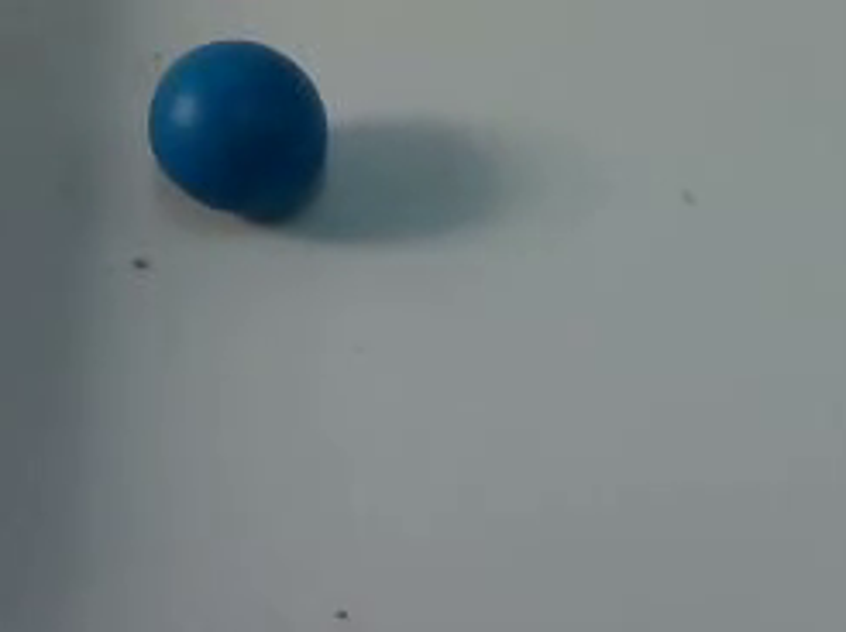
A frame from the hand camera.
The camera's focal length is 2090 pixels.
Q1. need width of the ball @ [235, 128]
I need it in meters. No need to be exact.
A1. 0.04

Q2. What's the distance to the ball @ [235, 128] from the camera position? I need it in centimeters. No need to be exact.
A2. 49

